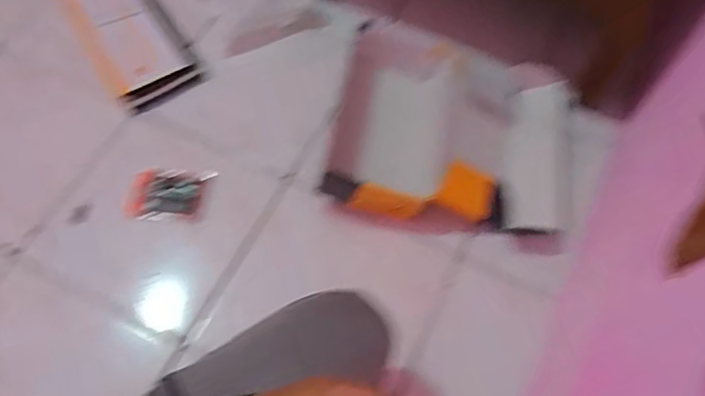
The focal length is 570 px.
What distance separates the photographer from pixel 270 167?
98.9 cm

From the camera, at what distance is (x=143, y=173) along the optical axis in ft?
3.12

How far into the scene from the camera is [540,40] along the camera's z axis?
1.05 m

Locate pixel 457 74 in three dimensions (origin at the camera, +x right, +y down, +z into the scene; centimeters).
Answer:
(18.1, -21.2, 97.9)

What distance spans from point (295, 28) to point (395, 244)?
470 millimetres

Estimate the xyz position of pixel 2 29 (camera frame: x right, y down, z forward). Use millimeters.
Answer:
(-674, -326, 1114)

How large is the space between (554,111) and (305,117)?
1.435 ft

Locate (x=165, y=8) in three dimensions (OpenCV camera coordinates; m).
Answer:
(-0.350, -0.357, 1.075)

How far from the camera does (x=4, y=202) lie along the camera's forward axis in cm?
91.3

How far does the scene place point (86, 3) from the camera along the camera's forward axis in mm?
1082

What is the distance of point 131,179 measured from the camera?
0.95 meters

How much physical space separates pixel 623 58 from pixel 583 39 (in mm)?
77

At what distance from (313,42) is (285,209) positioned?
351mm

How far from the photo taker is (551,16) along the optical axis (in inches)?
39.79

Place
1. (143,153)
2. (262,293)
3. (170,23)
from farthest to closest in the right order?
(170,23) > (143,153) > (262,293)

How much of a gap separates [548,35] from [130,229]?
0.80 metres

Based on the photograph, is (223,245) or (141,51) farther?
(141,51)

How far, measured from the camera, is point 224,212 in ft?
3.06

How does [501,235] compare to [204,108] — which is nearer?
[501,235]

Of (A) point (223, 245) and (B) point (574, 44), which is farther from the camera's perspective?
(B) point (574, 44)

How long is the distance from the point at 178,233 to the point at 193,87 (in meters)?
0.27

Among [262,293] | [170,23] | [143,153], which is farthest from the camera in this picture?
[170,23]

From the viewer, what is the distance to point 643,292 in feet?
2.65
